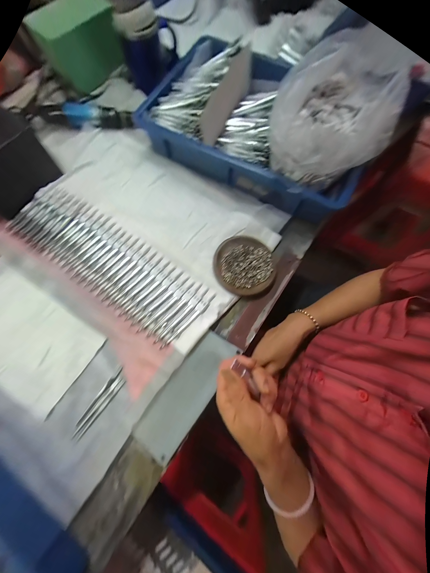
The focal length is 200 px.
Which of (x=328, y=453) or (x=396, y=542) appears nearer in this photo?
(x=396, y=542)

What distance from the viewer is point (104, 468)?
289mm

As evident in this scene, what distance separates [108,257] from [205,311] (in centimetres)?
21.8

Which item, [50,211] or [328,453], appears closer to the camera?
[328,453]

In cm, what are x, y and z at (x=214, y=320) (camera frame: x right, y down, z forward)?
(0.0, 5.8, 34.1)

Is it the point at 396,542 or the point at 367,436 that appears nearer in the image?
the point at 396,542

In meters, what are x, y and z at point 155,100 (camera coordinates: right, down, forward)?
(-0.122, -0.383, 0.409)

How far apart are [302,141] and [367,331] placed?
0.296 metres

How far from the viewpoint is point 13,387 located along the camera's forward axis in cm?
31.5

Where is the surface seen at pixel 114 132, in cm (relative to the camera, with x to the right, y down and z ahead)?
(-23.3, -35.9, 46.3)

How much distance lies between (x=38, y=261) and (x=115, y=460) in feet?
1.219

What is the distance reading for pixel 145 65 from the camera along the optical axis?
17.54 inches

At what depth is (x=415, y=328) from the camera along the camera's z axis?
207 mm

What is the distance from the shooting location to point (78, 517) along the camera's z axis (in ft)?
0.932

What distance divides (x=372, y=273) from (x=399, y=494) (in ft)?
1.008

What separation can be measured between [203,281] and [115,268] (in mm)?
170

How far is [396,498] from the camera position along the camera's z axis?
0.171 meters

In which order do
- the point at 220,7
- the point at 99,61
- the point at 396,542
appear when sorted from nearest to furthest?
the point at 396,542
the point at 99,61
the point at 220,7

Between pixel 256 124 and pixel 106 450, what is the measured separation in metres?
0.643

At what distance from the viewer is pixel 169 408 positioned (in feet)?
0.996

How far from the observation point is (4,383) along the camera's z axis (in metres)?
0.316

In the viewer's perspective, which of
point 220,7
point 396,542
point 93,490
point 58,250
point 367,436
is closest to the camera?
point 396,542

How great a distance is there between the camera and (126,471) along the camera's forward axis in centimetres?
29.8
